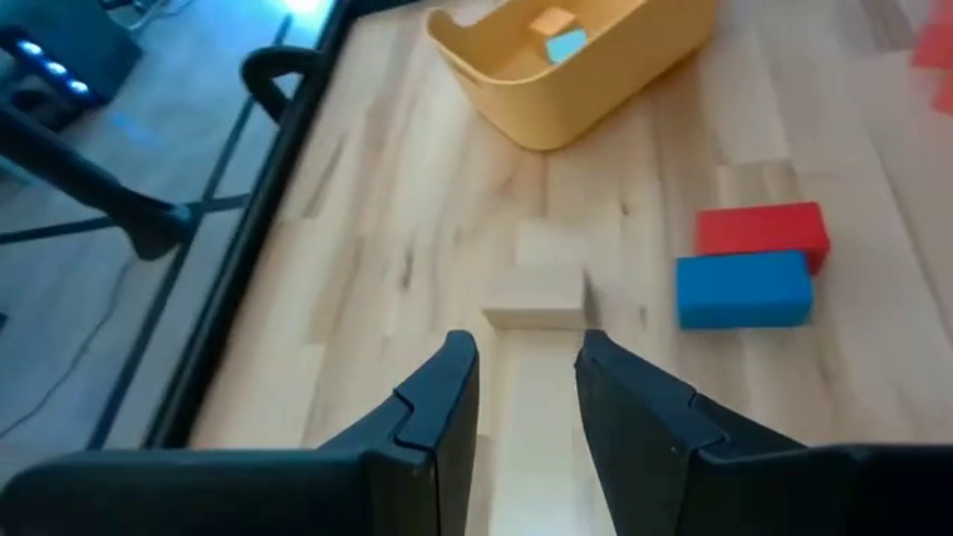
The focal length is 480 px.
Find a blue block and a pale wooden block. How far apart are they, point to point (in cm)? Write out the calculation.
Blue block: at (743, 288), depth: about 24.0 cm
Pale wooden block: at (532, 298), depth: about 27.5 cm
Difference in the image plane: about 10.2 cm
Depth difference = 27.5 - 24.0 = 3.5 cm
Straight-line distance = sqrt(difference in the image plane^2 + depth difference^2) = sqrt(10.2^2 + 3.5^2) = 10.8 cm
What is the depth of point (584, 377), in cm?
9.8
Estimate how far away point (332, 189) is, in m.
0.422
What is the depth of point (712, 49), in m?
0.363
